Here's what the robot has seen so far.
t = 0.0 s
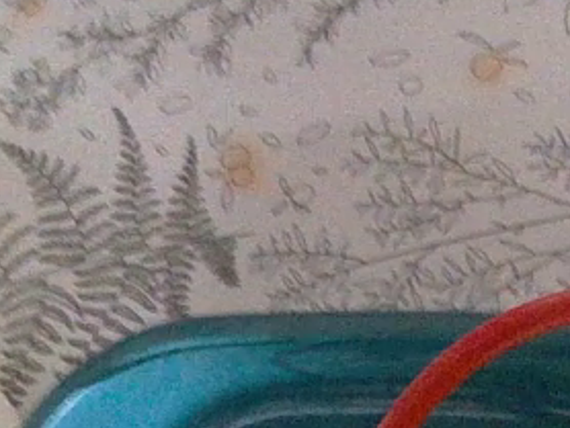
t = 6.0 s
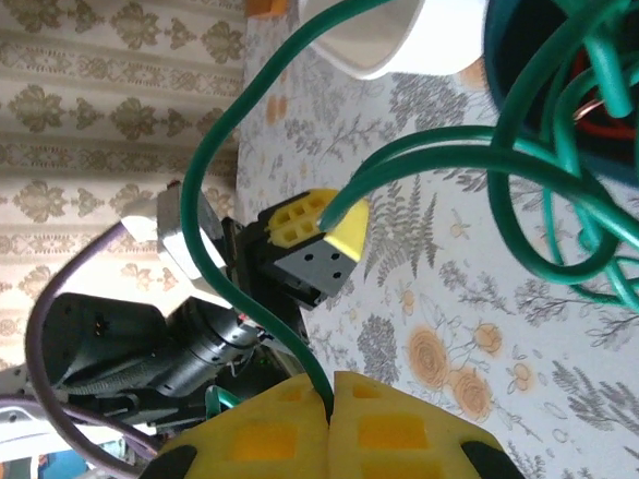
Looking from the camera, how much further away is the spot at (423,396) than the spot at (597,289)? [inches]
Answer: about 4.2 inches
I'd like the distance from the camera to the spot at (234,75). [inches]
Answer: about 28.9 inches
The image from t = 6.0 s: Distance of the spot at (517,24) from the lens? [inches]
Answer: about 6.0 inches
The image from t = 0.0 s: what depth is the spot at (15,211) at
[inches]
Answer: about 10.1 inches
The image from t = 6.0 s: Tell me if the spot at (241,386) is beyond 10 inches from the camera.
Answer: yep
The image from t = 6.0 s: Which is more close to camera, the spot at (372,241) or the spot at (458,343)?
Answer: the spot at (458,343)
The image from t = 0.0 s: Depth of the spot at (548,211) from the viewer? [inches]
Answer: about 8.5 inches
